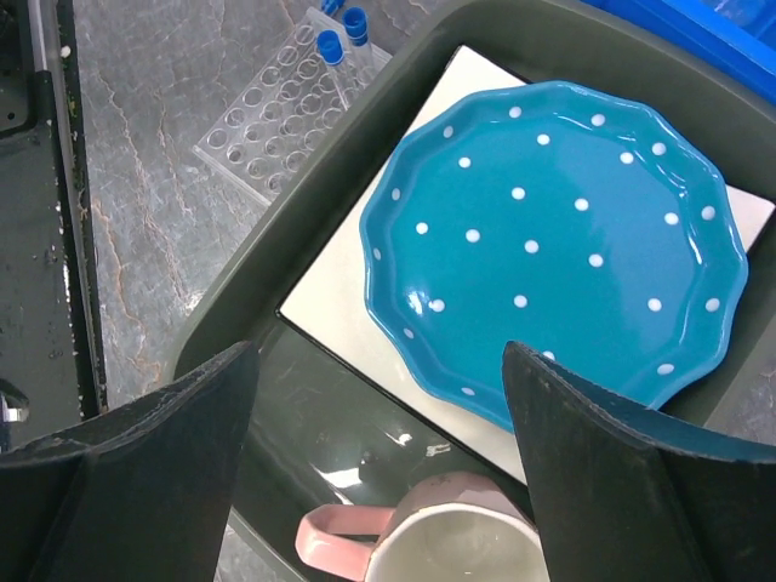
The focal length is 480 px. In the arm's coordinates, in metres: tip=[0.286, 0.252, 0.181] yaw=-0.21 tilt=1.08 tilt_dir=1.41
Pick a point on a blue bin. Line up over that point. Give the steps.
Blue bin: at (731, 33)
Spot straight below the gripper: (401, 375)
Gap right in the image ≈ 0.173 m
Gap up in the image ≈ 0.167 m
Image right, in the arm's axes = (cos(yaw), sin(yaw)) = (cos(-0.21), sin(-0.21)) = (0.978, -0.208)
Image up, in the arm's axes = (-sin(yaw), cos(yaw)) = (0.208, 0.978)
Move = gap right * image right + gap up * image up = 0.173 * (0.978, -0.208) + 0.167 * (0.208, 0.978) = (0.204, 0.127) m
Goal = tip + move = (0.286, 0.252) + (0.204, 0.127) = (0.490, 0.379) m
Length of the move = sqrt(0.204^2 + 0.127^2) = 0.240 m
Lined up before moving (within 0.02 m)? 0.240 >= 0.02, so no
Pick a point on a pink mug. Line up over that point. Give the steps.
Pink mug: at (456, 530)
Spot straight below the gripper: (401, 375)
Gap right in the image ≈ 0.029 m
Gap up in the image ≈ -0.090 m
Image right, in the arm's axes = (cos(yaw), sin(yaw)) = (cos(-0.21), sin(-0.21)) = (0.978, -0.208)
Image up, in the arm's axes = (-sin(yaw), cos(yaw)) = (0.208, 0.978)
Move = gap right * image right + gap up * image up = 0.029 * (0.978, -0.208) + (-0.090) * (0.208, 0.978) = (0.010, -0.094) m
Goal = tip + move = (0.286, 0.252) + (0.010, -0.094) = (0.296, 0.158) m
Length of the move = sqrt(0.010^2 + (-0.094)^2) = 0.095 m
Lined up before moving (within 0.02 m)? 0.095 >= 0.02, so no
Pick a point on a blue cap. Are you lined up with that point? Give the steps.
Blue cap: at (330, 47)
Spot straight below the gripper: (401, 375)
Gap right in the image ≈ -0.034 m
Gap up in the image ≈ 0.176 m
Image right, in the arm's axes = (cos(yaw), sin(yaw)) = (cos(-0.21), sin(-0.21)) = (0.978, -0.208)
Image up, in the arm's axes = (-sin(yaw), cos(yaw)) = (0.208, 0.978)
Move = gap right * image right + gap up * image up = -0.034 * (0.978, -0.208) + 0.176 * (0.208, 0.978) = (0.003, 0.179) m
Goal = tip + move = (0.286, 0.252) + (0.003, 0.179) = (0.289, 0.431) m
Length of the move = sqrt(0.003^2 + 0.179^2) = 0.179 m
Lined up (within 0.02 m)? 0.179 >= 0.02, so no
